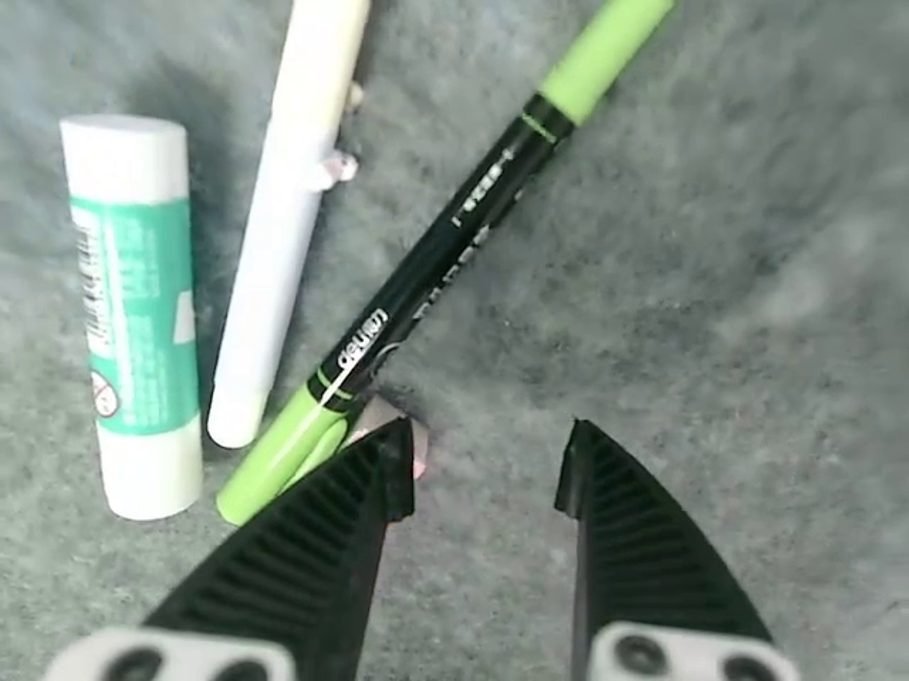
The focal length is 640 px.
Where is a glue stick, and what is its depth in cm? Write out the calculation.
Location: (132, 304)
Opposite edges: (121, 115), (169, 516)
Apparent span = sqrt((169 - 121)^2 + (516 - 115)^2) = 404 px
Physical span: about 8.6 cm
Distance from the camera = focal length * physical span / apparent span = 640 * 8.6 / 404 = 13.6 cm
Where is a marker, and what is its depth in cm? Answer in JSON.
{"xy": [469, 213], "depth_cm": 12.6}
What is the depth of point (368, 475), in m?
0.11
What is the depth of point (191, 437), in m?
0.14
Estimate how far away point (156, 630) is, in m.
0.08
